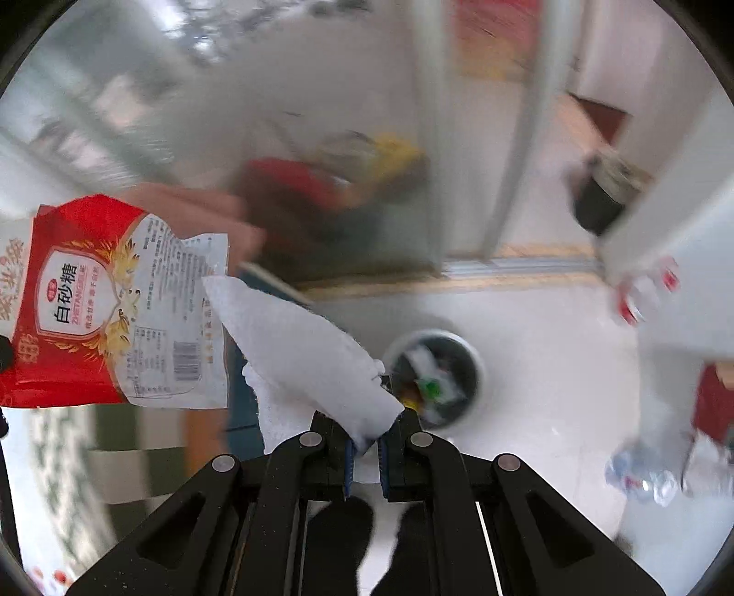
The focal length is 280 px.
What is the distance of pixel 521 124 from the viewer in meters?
0.350

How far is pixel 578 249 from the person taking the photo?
34.23 inches

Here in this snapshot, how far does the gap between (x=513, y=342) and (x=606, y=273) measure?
51.5cm

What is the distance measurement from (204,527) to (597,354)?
3.759 feet

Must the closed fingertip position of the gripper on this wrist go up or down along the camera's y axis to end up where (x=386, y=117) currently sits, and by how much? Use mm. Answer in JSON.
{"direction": "up", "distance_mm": 320}

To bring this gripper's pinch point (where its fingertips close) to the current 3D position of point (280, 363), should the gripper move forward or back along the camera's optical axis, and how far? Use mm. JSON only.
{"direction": "back", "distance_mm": 28}

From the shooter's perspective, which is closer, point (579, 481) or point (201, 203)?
point (201, 203)

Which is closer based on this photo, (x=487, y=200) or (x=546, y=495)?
(x=546, y=495)

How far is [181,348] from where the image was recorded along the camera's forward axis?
17.1 cm

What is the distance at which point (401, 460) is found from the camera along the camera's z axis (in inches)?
3.01

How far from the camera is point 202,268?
0.197 meters

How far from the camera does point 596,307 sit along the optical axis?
0.807 m

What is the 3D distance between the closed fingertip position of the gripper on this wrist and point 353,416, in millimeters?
37

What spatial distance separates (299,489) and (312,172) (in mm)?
516

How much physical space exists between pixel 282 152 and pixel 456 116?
28.7 centimetres

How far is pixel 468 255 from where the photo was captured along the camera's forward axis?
0.899 metres

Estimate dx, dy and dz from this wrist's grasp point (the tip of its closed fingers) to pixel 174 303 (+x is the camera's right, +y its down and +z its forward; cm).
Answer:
(-13.9, -4.3, 4.7)

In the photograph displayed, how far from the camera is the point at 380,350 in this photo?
0.951 m

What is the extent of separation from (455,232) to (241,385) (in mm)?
666

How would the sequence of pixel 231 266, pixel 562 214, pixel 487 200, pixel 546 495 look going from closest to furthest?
pixel 546 495, pixel 231 266, pixel 487 200, pixel 562 214

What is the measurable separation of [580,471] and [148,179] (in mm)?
1499

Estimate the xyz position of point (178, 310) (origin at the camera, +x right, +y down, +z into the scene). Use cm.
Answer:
(-13.4, -0.1, 17.6)

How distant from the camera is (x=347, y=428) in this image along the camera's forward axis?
9.1cm

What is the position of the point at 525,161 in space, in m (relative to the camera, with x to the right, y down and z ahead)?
(0.307, -0.287, 0.425)

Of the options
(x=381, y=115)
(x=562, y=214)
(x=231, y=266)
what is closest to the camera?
(x=381, y=115)

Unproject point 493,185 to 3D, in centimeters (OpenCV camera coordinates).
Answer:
(28.0, -27.5, 53.2)

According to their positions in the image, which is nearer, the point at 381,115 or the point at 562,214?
the point at 381,115
